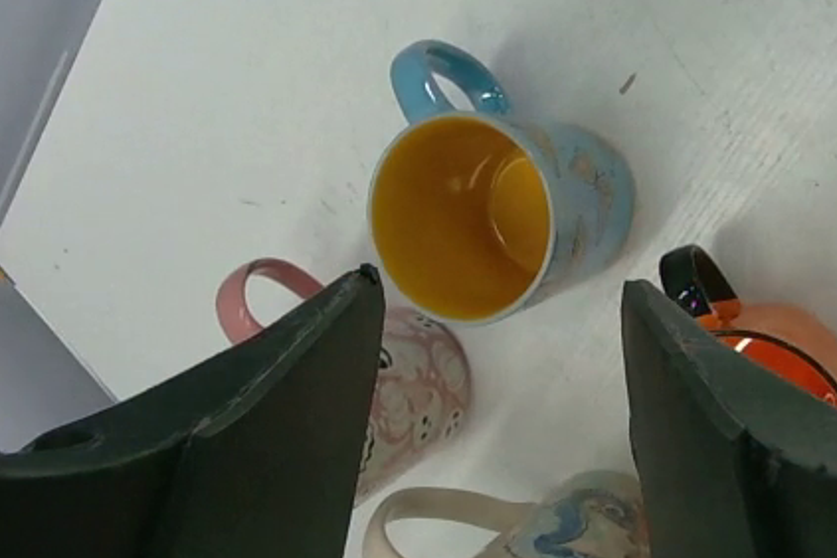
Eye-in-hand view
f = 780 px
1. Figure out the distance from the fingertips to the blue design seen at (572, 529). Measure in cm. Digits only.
22.2
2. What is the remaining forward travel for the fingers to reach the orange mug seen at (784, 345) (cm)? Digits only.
6.4
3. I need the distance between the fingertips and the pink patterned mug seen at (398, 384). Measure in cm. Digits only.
24.2
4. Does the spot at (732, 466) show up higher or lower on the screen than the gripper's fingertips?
lower
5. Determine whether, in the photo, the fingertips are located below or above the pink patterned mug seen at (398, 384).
above
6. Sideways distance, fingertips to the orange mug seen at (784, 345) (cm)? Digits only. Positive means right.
10.2
